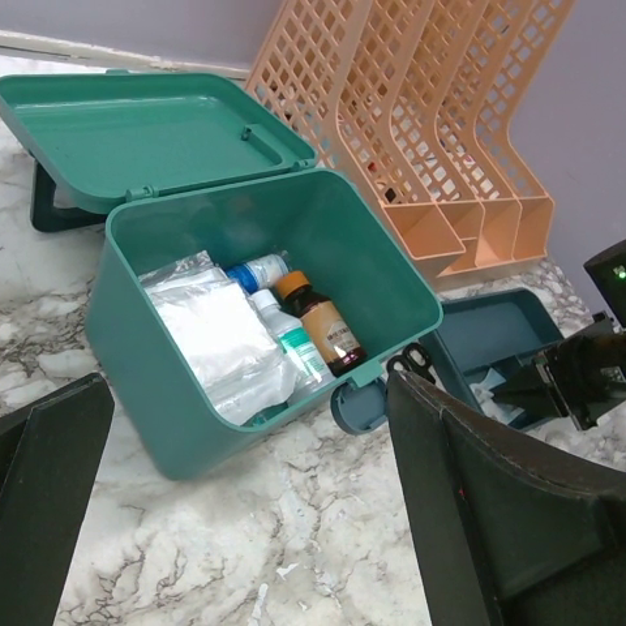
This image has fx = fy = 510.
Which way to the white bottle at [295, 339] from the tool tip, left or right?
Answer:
right
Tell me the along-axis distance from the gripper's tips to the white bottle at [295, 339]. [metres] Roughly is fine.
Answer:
0.17
